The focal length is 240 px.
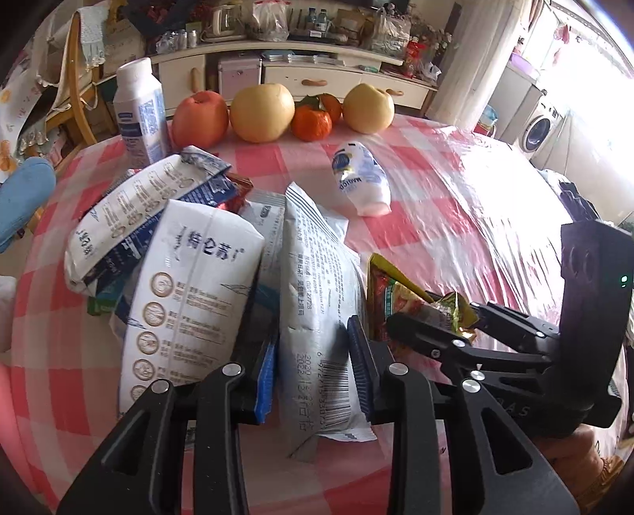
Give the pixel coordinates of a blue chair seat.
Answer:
(23,197)

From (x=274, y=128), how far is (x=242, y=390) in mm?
272

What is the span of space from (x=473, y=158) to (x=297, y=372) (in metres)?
0.503

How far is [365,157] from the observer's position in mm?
242

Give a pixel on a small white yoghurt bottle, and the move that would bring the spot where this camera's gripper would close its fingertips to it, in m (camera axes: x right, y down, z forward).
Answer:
[363,182], offset (0.043, -0.111, 0.093)

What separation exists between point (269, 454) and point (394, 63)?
1686 mm

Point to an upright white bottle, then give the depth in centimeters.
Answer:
(138, 115), 16.4 centimeters

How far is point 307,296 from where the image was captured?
109 millimetres

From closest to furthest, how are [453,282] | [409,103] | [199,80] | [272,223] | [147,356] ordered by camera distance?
[147,356] < [272,223] < [453,282] < [199,80] < [409,103]

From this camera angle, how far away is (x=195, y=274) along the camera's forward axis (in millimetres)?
100

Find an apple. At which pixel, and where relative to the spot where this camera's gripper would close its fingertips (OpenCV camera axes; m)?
[199, 118], offset (-0.132, -0.195, 0.083)

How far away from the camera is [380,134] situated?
0.341 meters

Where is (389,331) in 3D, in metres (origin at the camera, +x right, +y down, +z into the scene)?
(0.044, 0.044, 0.144)

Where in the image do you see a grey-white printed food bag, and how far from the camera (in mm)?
(317, 300), 111 mm

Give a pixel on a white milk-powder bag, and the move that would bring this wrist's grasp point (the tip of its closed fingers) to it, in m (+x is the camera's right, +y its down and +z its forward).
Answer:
(182, 293), offset (-0.060, -0.021, -0.035)

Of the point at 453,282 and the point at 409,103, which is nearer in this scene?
the point at 453,282

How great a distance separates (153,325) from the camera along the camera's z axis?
0.085 meters

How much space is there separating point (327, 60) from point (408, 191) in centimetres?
126.2

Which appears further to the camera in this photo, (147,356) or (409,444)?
(147,356)

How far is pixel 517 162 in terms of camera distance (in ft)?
1.606

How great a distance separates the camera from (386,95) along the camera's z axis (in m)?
0.285

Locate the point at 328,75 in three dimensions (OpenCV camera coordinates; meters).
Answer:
(0.053, -1.025, 1.049)

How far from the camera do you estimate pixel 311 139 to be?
286mm
